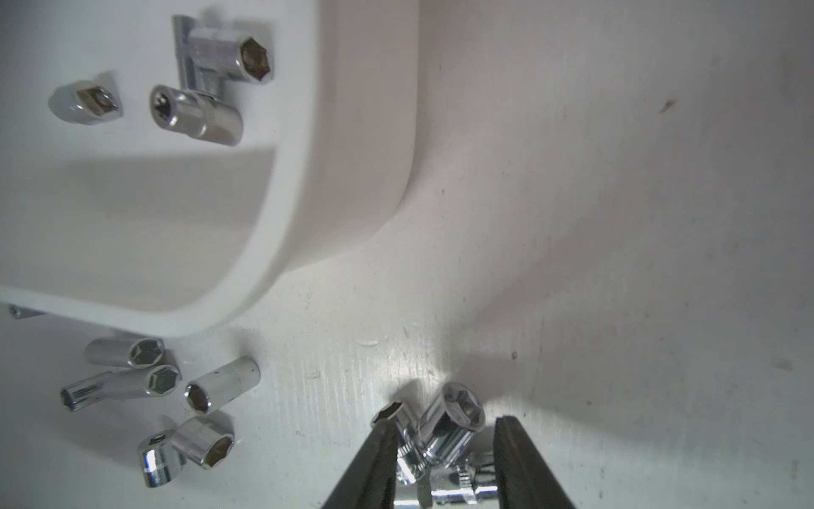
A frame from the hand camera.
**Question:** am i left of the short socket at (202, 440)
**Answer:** no

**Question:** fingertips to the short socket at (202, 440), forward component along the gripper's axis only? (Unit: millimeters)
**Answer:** Still 35 mm.

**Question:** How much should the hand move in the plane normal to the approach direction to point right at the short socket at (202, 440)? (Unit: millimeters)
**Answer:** Shift 123 mm left and 61 mm down.

